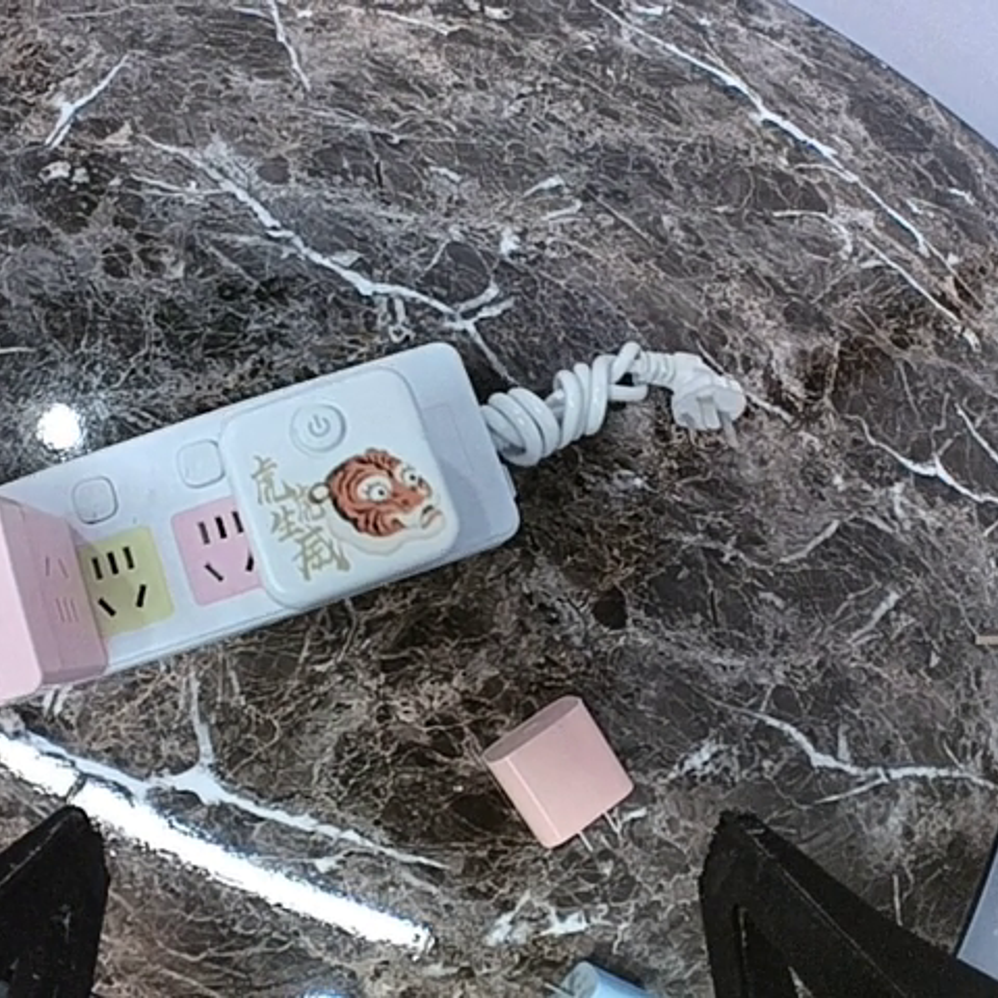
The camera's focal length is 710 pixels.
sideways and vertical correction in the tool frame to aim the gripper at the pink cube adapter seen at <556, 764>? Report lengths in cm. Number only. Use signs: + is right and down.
[+5.4, +10.3]
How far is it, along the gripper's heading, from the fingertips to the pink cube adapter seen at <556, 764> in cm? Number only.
11.6
